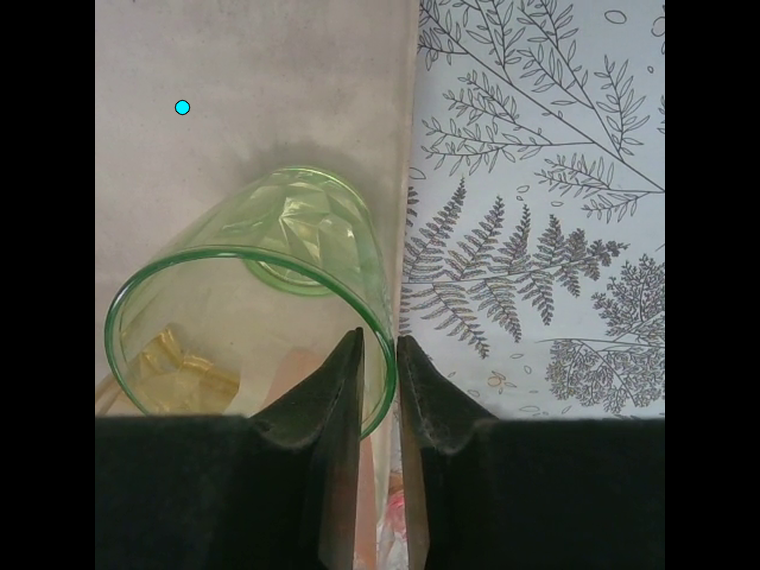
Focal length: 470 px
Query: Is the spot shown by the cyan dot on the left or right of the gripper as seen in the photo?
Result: left
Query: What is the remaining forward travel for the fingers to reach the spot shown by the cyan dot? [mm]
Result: 88
